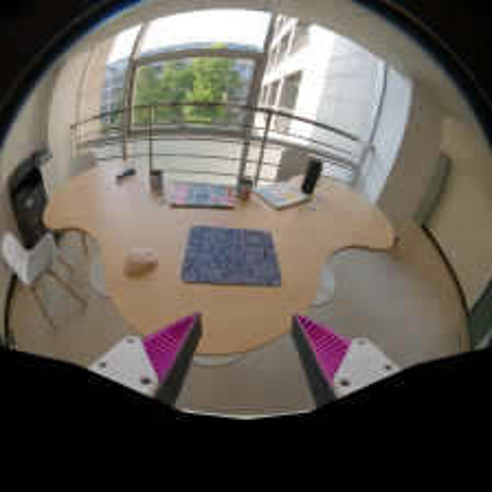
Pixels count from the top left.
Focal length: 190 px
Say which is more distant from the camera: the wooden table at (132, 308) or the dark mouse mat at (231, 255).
The dark mouse mat
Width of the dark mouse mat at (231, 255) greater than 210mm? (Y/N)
Y
